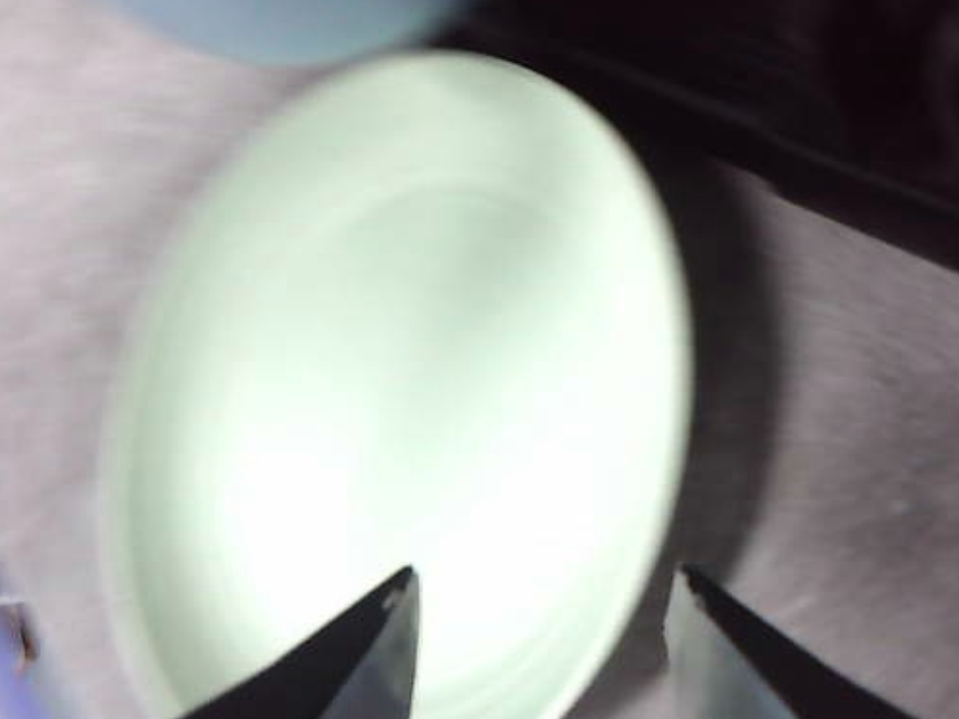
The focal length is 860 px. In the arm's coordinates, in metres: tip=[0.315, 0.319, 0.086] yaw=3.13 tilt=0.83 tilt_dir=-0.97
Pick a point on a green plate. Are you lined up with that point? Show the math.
Green plate: pixel (410, 347)
Going straight down, the gripper lands at: (714, 615)
Offset right in the image ≈ -0.090 m
Offset up in the image ≈ 0.078 m
Image right, in the arm's axes = (cos(yaw), sin(yaw)) = (cos(3.13), sin(3.13)) = (-1.000, 0.012)
Image up, in the arm's axes = (-sin(yaw), cos(yaw)) = (-0.012, -1.000)
Move = offset right × image right + offset up × image up = -0.090 × (-1.000, 0.012) + 0.078 × (-0.012, -1.000) = (0.089, -0.079) m
Goal = tip + move = (0.315, 0.319) + (0.089, -0.079) = (0.404, 0.240) m
Length of the move = √(0.089² + (-0.079)²) = 0.119 m
Lined up (within 0.02 m)? 0.119 ≥ 0.02, so no
